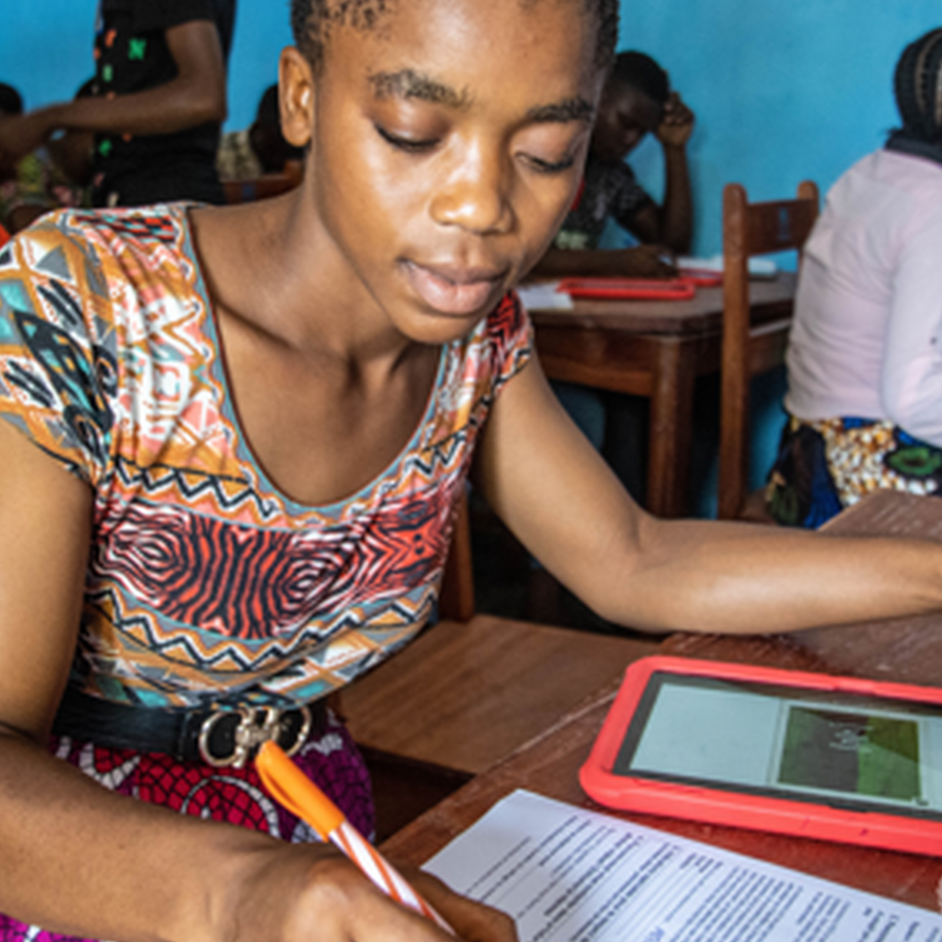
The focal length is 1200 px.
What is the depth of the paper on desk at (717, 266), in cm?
314.9
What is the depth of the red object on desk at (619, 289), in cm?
270.3
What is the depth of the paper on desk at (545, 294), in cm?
257.2
